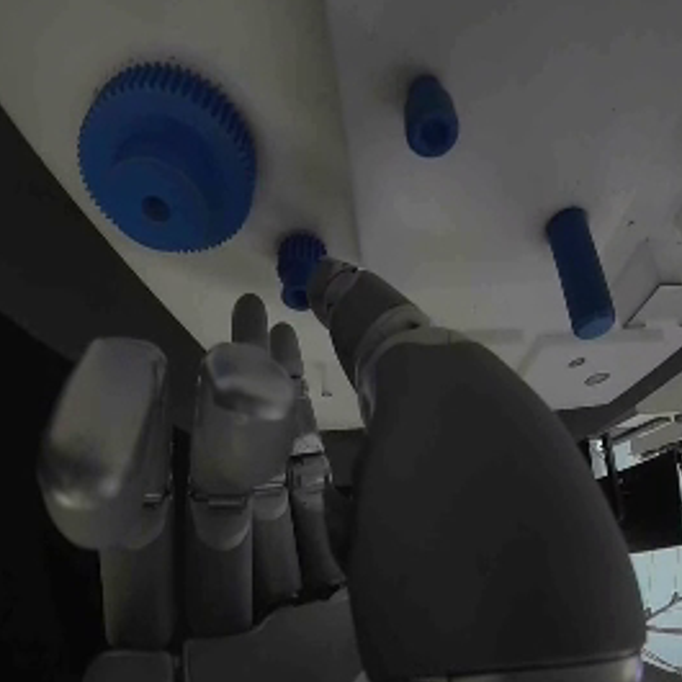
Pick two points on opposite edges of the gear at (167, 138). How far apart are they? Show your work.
Real size ≈ 5.1 cm
Endpoints: (167, 63), (167, 250)
Size in the image = 250 − 63 = 187 px
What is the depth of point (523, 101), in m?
0.075
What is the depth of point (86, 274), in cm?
14.8
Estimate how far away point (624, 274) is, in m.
0.151
